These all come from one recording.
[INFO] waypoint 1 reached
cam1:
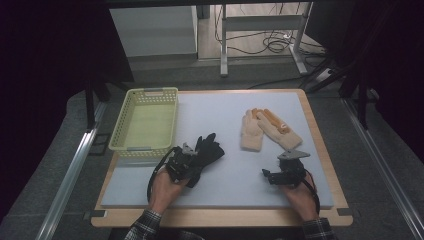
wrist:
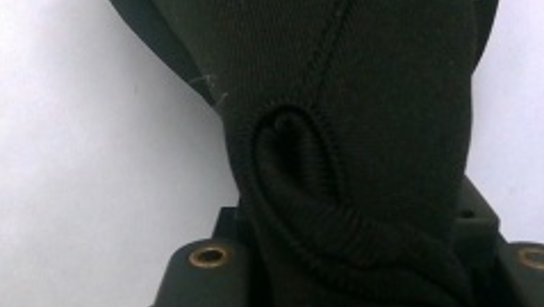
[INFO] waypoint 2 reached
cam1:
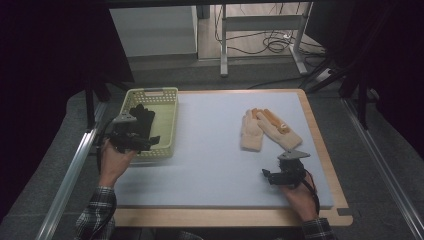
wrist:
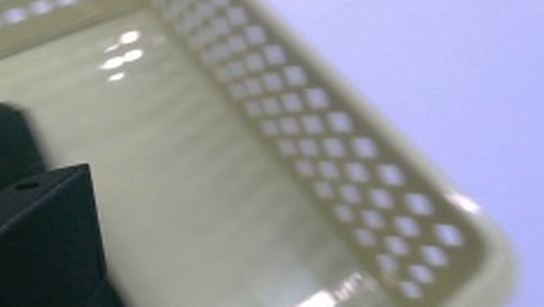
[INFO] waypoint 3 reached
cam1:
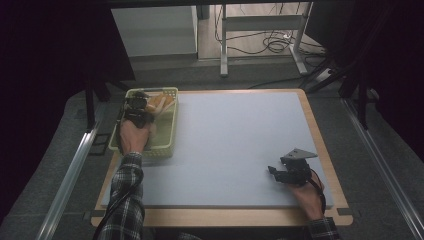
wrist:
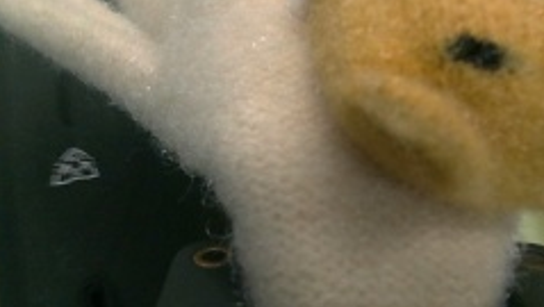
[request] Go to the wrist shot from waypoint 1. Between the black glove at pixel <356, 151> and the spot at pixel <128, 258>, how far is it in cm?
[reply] 8.3 cm
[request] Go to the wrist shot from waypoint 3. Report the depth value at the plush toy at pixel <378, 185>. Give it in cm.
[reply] 6.4 cm
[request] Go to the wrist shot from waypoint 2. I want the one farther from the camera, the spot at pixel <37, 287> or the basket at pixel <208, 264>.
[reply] the basket at pixel <208, 264>
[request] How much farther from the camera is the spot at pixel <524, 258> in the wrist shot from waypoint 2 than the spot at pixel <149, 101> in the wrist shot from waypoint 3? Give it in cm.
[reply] 14.5 cm
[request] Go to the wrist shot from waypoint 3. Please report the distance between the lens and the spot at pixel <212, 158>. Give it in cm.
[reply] 7.0 cm
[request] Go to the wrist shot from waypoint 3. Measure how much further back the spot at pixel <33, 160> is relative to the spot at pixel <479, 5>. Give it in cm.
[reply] 12.1 cm
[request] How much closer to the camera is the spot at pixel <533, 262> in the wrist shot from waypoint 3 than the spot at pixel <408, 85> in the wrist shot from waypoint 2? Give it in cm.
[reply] 22.6 cm
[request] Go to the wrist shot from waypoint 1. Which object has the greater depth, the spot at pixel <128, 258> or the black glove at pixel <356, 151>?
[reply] the spot at pixel <128, 258>
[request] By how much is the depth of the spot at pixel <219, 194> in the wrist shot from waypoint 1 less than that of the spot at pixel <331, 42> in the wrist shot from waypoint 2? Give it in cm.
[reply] 19.2 cm
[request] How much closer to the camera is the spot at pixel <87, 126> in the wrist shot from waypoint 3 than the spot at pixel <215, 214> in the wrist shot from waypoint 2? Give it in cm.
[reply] 7.2 cm
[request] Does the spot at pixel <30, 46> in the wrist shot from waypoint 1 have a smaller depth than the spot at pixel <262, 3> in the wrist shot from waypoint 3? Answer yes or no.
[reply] no
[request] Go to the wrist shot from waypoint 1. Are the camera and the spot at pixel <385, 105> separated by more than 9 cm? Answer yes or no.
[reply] no
